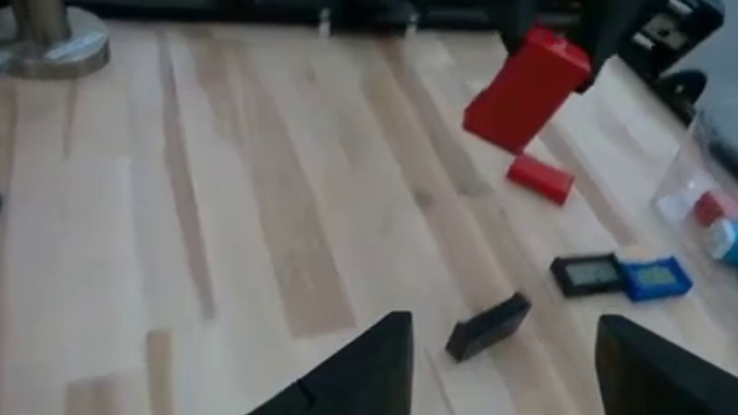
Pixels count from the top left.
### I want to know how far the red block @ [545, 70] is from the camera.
10.5 in.

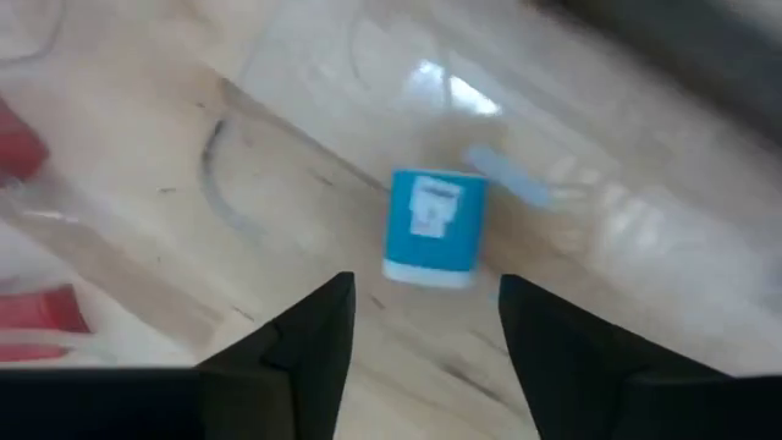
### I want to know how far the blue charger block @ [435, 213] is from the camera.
5.3 in.

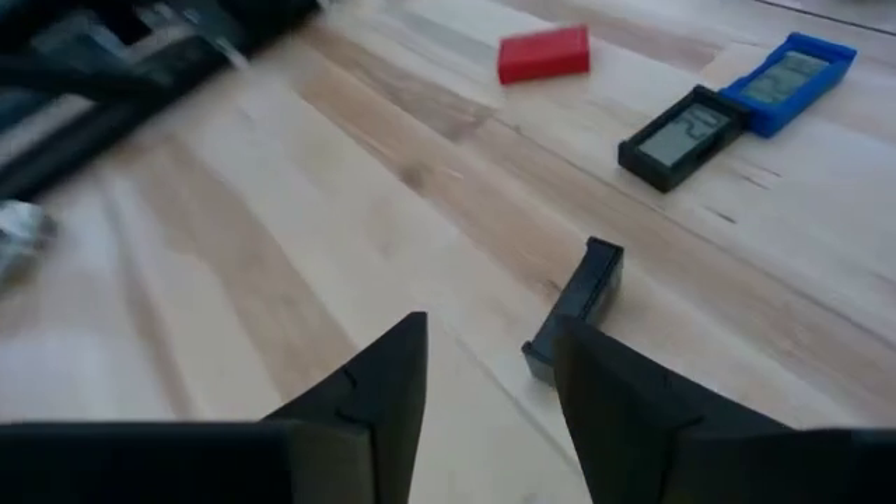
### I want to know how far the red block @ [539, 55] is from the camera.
12.1 in.

